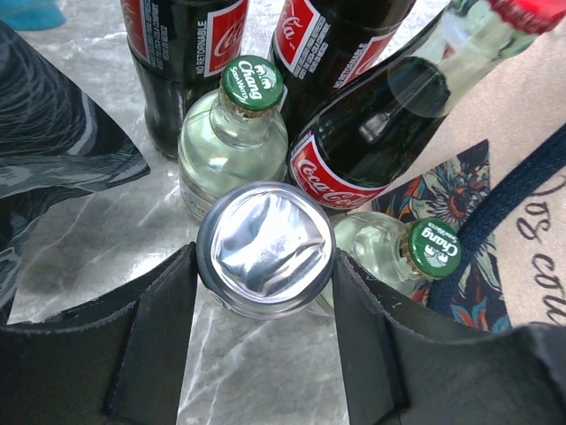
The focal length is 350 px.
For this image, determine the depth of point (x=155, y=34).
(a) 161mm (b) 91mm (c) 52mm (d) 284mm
a
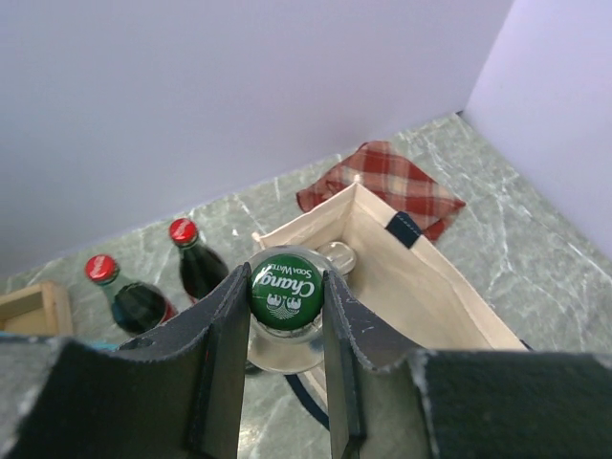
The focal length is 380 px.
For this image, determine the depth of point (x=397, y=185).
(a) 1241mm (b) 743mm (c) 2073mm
b
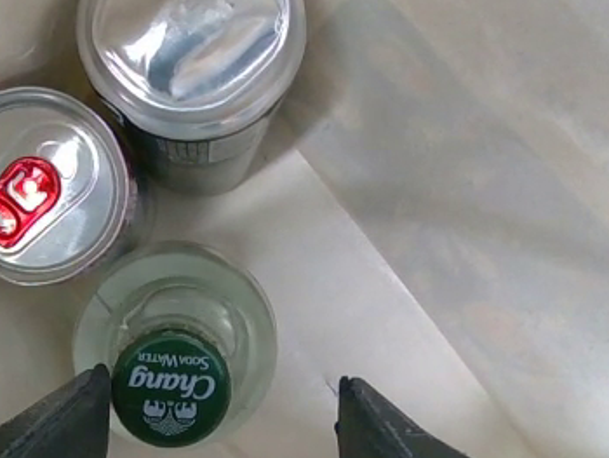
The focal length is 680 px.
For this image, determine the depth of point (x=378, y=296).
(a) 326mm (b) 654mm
a
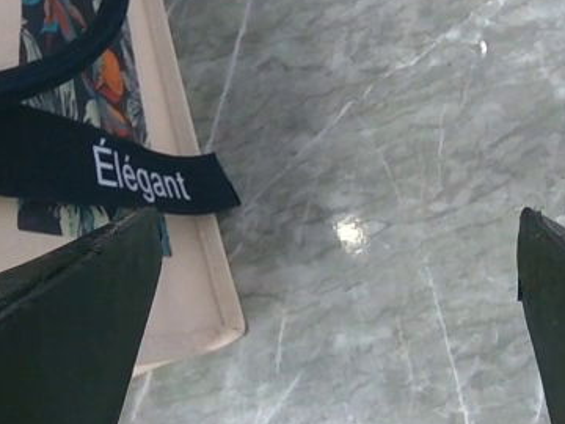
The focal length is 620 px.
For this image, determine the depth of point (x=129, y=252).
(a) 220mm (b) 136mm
b
